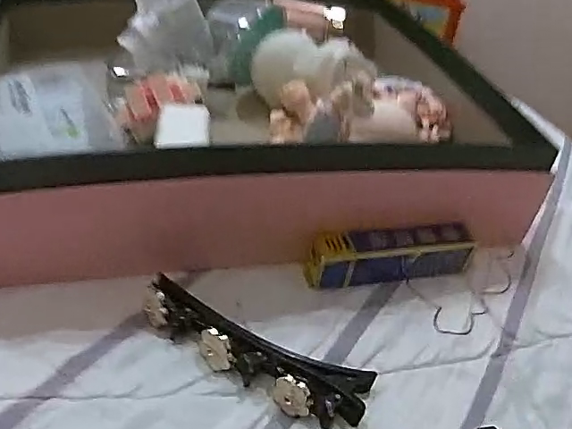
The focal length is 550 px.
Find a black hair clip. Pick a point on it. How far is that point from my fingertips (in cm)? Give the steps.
Where the fingertips would meet: at (221, 417), depth ≈ 13.1 cm
Black hair clip: at (317, 389), depth ≈ 18.1 cm
Ahead = object depth - fingertip depth = 18.1 - 13.1 = 5.0 cm
Right of the fingertips ≈ 3.2 cm
Down from the fingertips ≈ 0.4 cm
Total distance = √(ahead² + right² + down²) = √(5.0² + 3.2² + 0.4²) = 5.9 cm
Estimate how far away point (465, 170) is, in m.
0.21
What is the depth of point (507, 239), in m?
0.25
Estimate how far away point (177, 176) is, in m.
0.19
